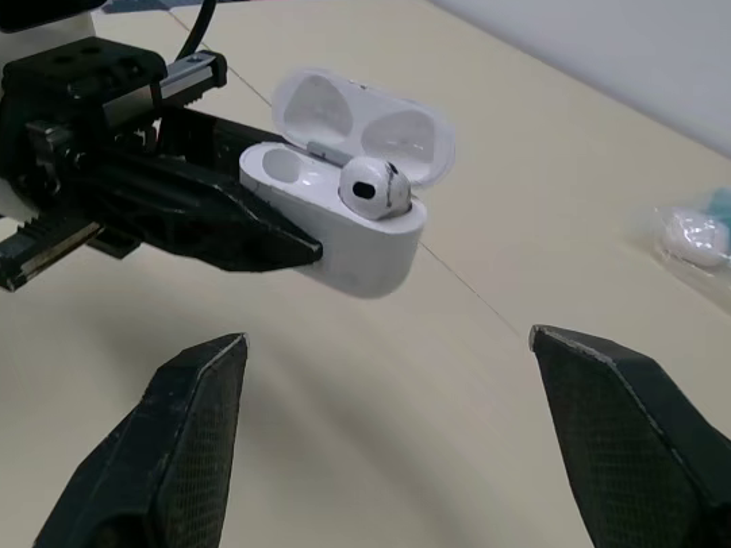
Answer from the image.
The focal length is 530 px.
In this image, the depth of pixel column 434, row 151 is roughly 13 cm.
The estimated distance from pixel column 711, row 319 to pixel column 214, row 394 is 40 cm.
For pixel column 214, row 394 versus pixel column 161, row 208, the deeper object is pixel column 161, row 208.
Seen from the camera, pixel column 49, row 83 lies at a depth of 14 cm.
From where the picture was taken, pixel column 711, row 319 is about 37 cm away.
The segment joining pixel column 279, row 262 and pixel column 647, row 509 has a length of 10 cm.
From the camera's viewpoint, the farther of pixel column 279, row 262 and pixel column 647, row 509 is pixel column 279, row 262.
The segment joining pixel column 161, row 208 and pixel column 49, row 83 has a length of 5 cm.
